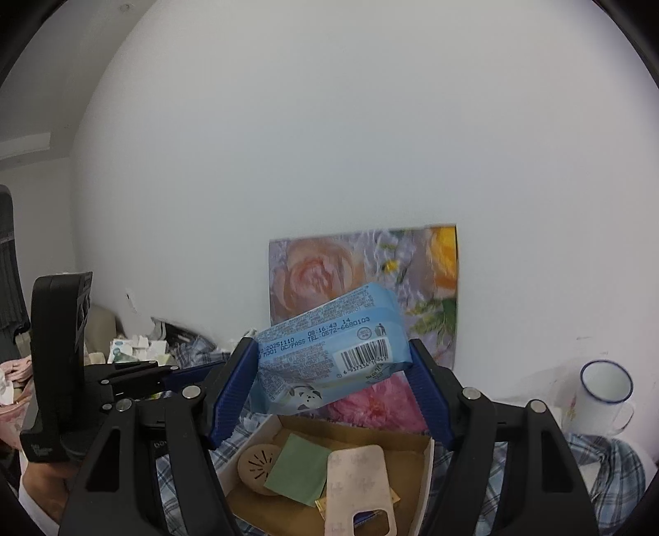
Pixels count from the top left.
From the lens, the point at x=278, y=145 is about 0.385 m away.
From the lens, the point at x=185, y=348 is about 0.512 m away.
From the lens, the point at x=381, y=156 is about 0.323 m away.
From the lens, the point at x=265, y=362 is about 0.106 m away.
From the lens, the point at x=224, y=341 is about 0.558 m away.
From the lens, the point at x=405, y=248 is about 0.312 m away.
